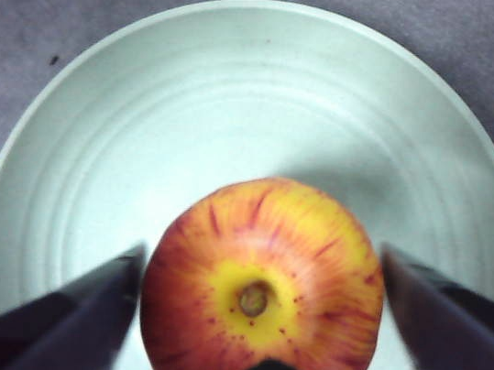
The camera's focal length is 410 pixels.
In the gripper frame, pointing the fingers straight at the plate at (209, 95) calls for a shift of 0.9 inches to the left and 1.6 inches up.
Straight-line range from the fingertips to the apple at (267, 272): 1.4 inches.
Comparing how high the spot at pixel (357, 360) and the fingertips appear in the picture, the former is lower.
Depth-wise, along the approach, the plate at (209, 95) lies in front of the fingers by 2.3 inches.
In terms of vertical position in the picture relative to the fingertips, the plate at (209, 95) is further up.
